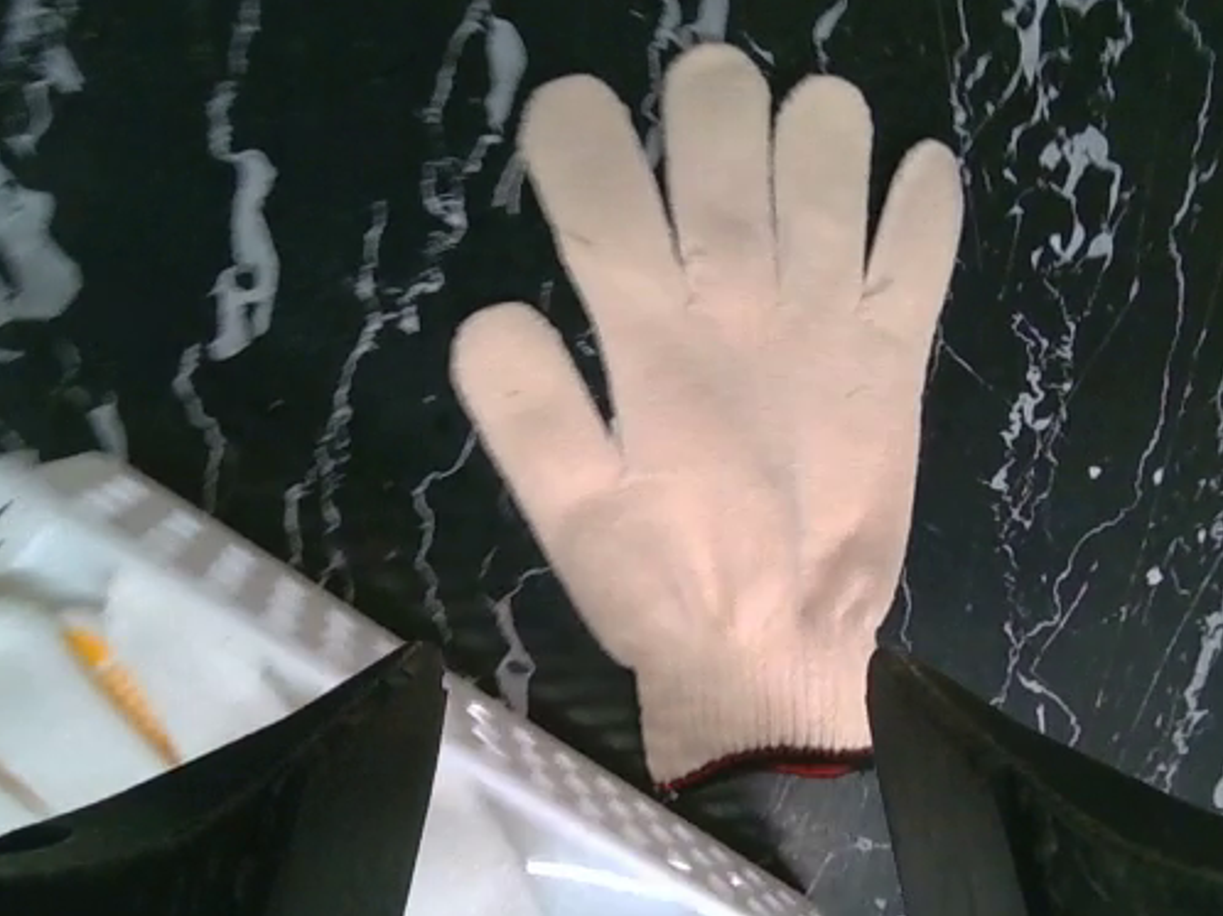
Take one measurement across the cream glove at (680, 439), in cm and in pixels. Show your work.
Real span ≈ 18.2 cm
Endpoints: (638, 689), (746, 60)
Apparent span = √((746 - 638)² + (689 - 60)²) = 638 px
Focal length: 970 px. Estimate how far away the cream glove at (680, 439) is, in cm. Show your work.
Distance = focal length · real span / apparent span = 970 · 18.2 / 638 = 27.7 cm
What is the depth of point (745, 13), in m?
0.27
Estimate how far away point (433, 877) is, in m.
0.27
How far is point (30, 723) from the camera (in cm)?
24.1
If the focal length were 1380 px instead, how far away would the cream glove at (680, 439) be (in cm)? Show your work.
Distance = focal length · real span / apparent span = 1380 · 18.2 / 638 = 39.4 cm
